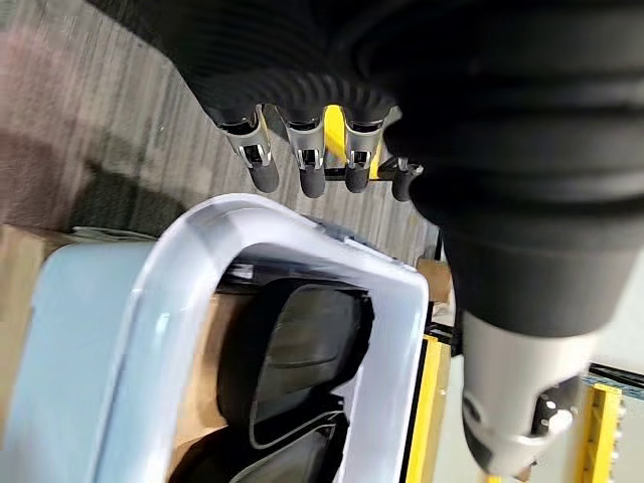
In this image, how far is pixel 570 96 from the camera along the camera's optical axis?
0.04 meters

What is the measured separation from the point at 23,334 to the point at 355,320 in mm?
359

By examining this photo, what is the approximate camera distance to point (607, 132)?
0.145 feet

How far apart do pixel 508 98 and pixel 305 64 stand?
46 millimetres

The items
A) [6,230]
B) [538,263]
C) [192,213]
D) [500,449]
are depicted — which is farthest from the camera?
[6,230]

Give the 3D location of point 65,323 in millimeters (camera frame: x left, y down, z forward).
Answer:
(231, 55, 277)

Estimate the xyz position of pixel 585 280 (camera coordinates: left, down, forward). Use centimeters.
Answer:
(-4.2, 0.3, 5.2)

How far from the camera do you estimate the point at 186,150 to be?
587mm

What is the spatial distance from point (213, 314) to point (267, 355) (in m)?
0.05

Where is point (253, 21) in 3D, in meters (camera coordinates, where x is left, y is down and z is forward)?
(0.015, -0.047, 0.063)

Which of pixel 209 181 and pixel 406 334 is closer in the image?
pixel 406 334

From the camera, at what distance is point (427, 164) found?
6.2 centimetres

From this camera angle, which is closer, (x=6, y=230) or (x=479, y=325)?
(x=479, y=325)

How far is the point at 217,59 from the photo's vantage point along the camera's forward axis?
0.07 metres

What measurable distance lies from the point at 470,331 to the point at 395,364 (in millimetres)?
418

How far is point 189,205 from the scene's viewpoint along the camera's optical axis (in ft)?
1.99

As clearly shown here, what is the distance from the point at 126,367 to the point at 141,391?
0.039 feet

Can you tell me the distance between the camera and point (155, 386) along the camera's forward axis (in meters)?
0.13

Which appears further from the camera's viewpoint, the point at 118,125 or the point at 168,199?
the point at 168,199

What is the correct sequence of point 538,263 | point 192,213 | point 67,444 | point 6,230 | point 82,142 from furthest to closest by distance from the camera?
point 82,142, point 6,230, point 67,444, point 192,213, point 538,263

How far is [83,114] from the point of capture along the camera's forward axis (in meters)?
0.45

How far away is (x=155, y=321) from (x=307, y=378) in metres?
0.23

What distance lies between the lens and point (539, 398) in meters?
0.07
